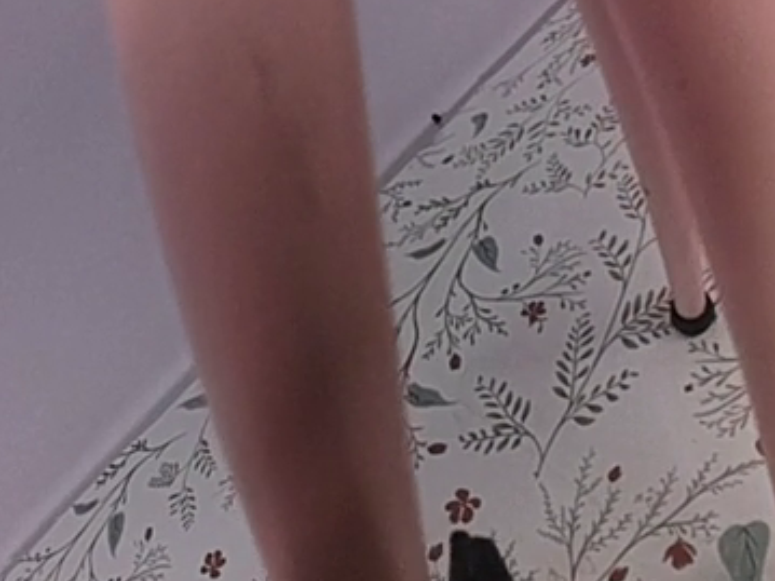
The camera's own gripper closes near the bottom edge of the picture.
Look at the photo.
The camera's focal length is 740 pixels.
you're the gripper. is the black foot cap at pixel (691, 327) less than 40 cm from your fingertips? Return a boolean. true
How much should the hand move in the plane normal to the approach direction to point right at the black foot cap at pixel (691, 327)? 13.2 cm right, 9.5 cm down
